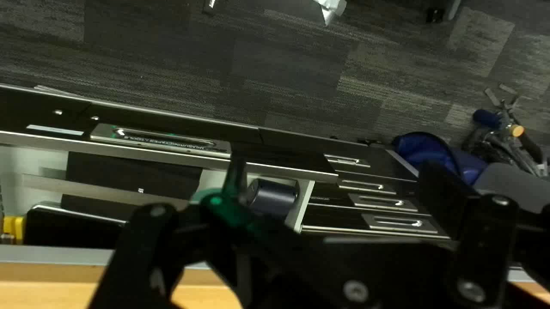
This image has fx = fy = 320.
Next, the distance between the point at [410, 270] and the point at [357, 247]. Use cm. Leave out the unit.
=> 1.5
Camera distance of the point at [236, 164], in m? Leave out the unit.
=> 0.144
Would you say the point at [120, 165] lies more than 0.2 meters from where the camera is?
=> Yes.
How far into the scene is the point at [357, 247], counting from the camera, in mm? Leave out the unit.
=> 93
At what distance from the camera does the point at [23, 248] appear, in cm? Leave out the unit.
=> 49.4
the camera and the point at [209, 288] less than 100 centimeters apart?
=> Yes.
